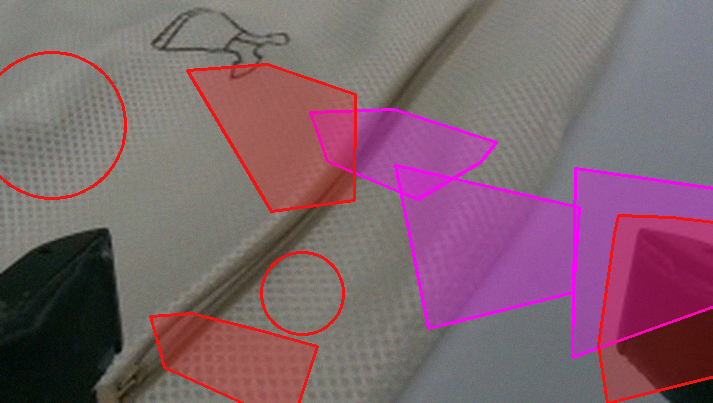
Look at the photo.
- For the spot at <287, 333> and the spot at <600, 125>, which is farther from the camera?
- The spot at <600, 125>.
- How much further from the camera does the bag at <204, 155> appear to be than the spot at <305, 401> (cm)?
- About 8.7 cm.
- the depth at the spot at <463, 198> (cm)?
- About 21.1 cm.
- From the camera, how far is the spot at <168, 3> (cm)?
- About 33.5 cm.
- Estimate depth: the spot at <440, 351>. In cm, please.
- About 18.0 cm.
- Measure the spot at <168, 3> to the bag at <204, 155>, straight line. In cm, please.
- About 13.7 cm.
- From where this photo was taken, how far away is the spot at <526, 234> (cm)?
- About 20.9 cm.
